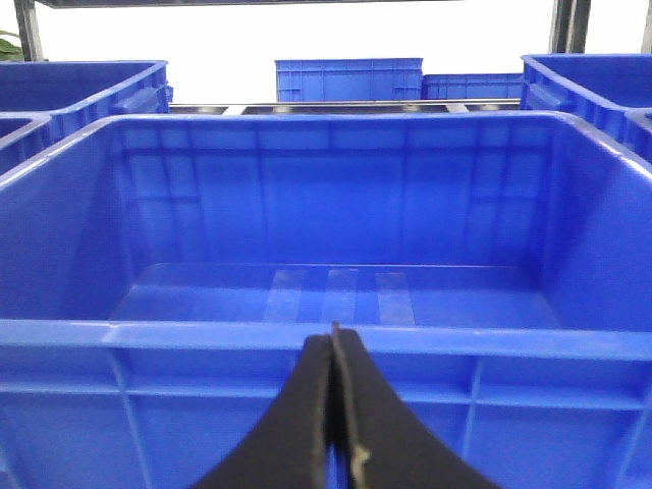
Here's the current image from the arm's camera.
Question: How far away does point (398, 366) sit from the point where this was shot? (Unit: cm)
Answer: 19.0 centimeters

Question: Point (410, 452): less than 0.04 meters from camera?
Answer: no

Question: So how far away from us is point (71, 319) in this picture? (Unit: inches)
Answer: 15.6 inches

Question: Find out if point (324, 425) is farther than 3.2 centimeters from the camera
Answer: yes

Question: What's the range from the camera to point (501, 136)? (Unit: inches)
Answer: 17.9 inches

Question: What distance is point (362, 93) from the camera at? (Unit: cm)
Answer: 145.5 centimeters

